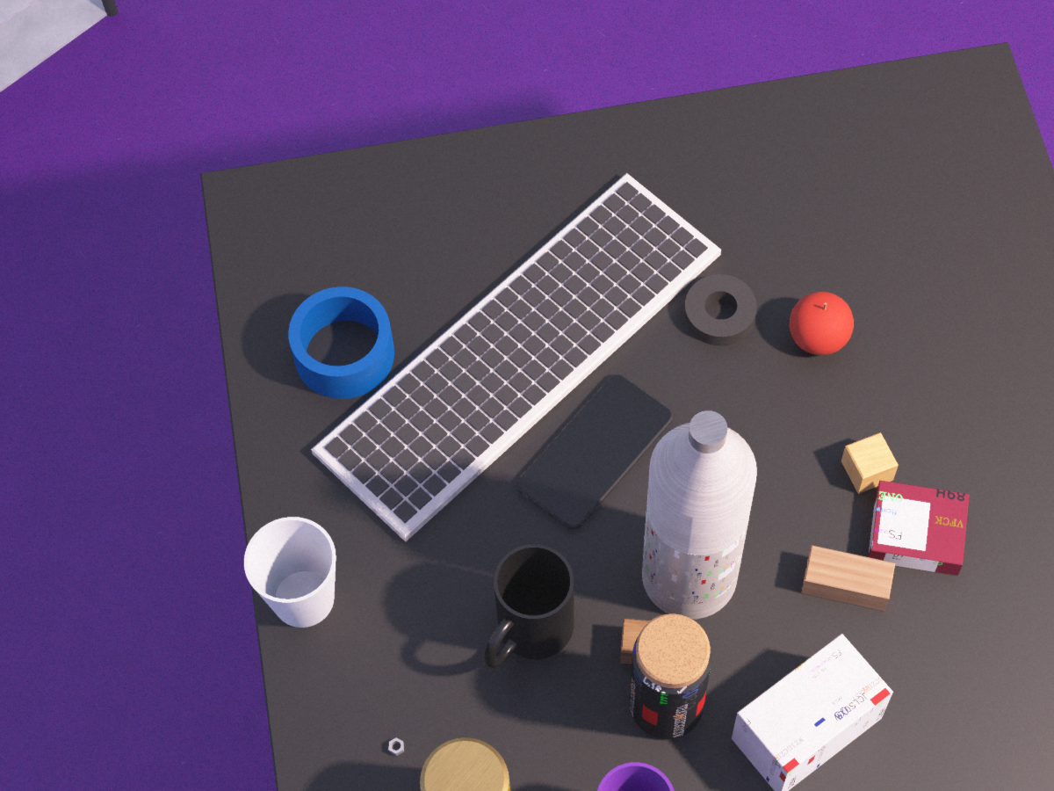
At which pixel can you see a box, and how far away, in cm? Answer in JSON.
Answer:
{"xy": [811, 714], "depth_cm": 170.8}

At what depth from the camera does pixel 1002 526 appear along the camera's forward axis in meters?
1.864

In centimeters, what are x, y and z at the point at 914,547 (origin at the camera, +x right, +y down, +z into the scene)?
(35.4, 13.9, 182.7)

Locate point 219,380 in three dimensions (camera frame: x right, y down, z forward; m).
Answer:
(-0.452, -0.021, 2.939)

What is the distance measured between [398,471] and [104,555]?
105.7cm

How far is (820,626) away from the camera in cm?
182.4

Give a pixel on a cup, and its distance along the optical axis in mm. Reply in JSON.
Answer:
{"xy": [293, 569], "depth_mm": 1852}

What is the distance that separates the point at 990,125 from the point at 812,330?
338mm

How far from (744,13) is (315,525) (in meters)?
1.698

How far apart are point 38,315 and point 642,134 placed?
1.267 metres

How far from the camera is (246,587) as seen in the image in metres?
2.791

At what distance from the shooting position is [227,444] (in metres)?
2.892

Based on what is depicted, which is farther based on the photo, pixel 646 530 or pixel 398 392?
pixel 398 392

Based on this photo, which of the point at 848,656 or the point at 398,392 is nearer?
the point at 848,656

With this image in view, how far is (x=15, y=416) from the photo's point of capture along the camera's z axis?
9.583 feet

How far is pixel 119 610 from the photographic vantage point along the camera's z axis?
2781 millimetres

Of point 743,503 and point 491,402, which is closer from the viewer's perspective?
point 743,503

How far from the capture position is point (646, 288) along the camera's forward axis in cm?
196.8

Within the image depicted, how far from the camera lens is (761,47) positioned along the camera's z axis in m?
3.184
